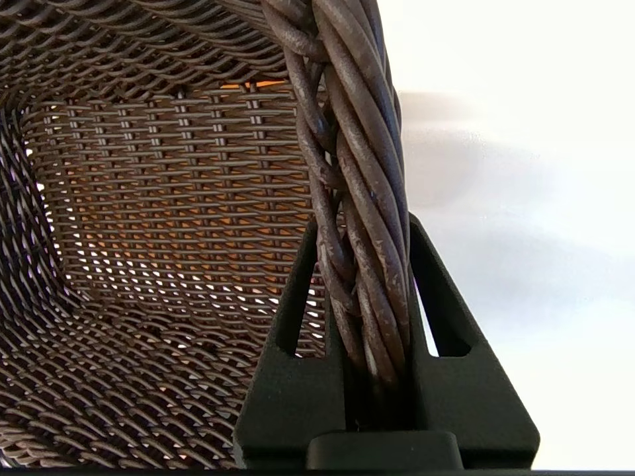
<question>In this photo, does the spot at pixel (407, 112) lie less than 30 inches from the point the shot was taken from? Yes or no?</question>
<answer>yes</answer>
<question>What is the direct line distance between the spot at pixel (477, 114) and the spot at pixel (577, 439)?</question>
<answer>10.3 inches</answer>
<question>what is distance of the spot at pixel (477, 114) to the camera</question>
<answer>12.4 inches</answer>
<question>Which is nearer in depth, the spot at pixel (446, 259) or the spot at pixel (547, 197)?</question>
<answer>the spot at pixel (547, 197)</answer>
